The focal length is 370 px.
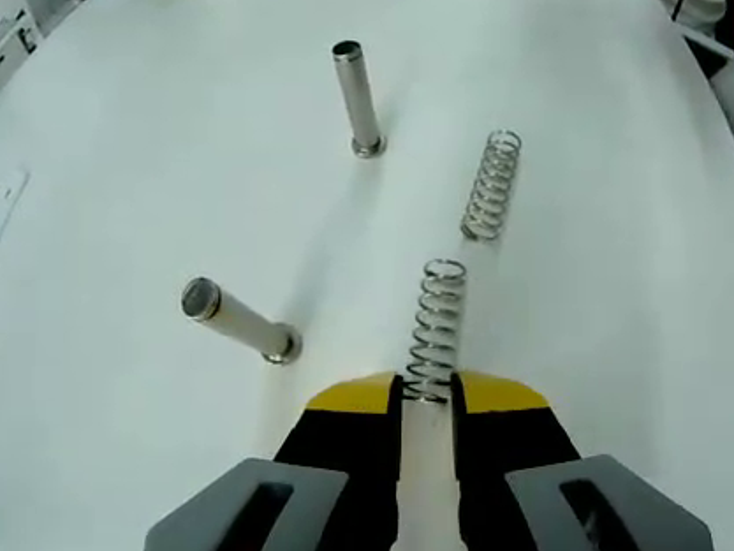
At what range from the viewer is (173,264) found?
6.56 inches

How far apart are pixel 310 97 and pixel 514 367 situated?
0.175 metres

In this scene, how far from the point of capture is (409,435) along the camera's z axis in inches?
4.80

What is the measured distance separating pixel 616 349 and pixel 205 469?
0.167 metres

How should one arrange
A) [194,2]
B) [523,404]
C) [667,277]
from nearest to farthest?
[523,404]
[667,277]
[194,2]

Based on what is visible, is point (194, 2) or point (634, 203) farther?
point (194, 2)

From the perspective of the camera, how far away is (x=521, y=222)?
0.143 meters

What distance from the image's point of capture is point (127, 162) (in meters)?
0.206

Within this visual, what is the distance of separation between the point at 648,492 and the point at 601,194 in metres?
0.136

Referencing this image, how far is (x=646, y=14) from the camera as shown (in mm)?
189

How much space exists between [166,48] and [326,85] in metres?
0.207

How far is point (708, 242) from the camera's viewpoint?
12.0cm

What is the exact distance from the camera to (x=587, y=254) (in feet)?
0.435

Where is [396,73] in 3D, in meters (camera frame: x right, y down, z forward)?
(0.015, -0.116, 0.192)

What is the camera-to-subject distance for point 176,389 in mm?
142

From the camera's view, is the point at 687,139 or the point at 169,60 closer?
the point at 687,139

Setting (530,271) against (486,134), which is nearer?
(530,271)

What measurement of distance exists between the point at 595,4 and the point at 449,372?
0.994ft

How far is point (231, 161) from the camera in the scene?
186mm

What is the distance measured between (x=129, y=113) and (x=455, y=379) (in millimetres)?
291

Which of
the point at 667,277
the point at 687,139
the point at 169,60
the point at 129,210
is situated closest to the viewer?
the point at 667,277

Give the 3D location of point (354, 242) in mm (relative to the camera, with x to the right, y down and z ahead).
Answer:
(-5, -14, 154)

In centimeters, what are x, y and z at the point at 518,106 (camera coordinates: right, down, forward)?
(7.8, -8.7, 16.8)
